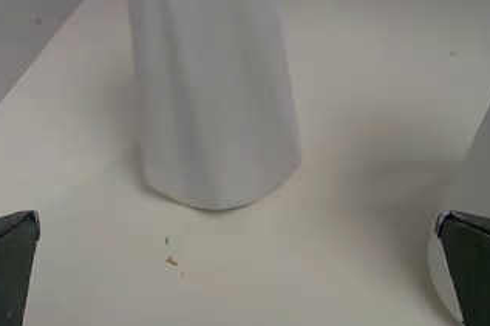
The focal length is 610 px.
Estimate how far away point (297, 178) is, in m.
0.297
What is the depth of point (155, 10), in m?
0.228
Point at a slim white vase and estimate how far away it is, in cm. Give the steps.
Pixel: (214, 85)
Endpoints: (132, 32), (277, 16)
Apparent span = sqrt((277 - 132)^2 + (32 - 16)^2) = 146 px
True span ≈ 5.7 cm
Distance from the camera = focal length * true span / apparent span = 610 * 5.7 / 146 = 23.8 cm
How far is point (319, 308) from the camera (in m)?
0.250
